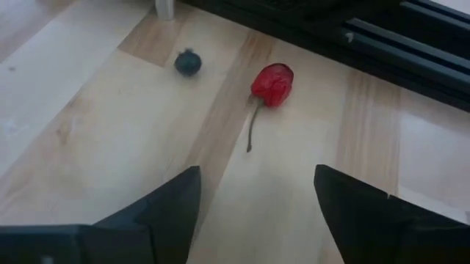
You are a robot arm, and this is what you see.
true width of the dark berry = 0.6 inches.
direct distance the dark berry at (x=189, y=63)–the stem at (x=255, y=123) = 1.9 inches.
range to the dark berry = 5.1 inches.
